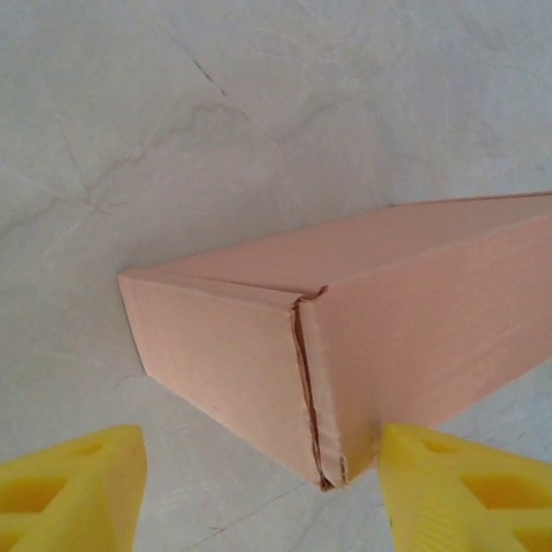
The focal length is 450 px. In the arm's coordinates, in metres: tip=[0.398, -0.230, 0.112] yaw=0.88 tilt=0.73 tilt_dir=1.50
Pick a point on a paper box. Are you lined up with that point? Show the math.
Paper box: at (314, 336)
Spot straight below the gripper: (117, 363)
Error right in the picture ≈ 0.003 m
Error up in the picture ≈ 0.025 m
Picture right, in the arm's axes = (cos(yaw), sin(yaw)) = (cos(0.88), sin(0.88)) = (0.637, 0.771)
Picture up, in the arm's axes = (-sin(yaw), cos(yaw)) = (-0.771, 0.637)
Move = error right × picture right + error up × picture up = 0.003 × (0.637, 0.771) + 0.025 × (-0.771, 0.637) = (-0.017, 0.018) m
Target = tip + move = (0.398, -0.230) + (-0.017, 0.018) = (0.381, -0.212) m
Length of the move = √((-0.017)² + 0.018²) = 0.025 m
Lined up (within 0.02 m)? 0.025 ≥ 0.02, so no
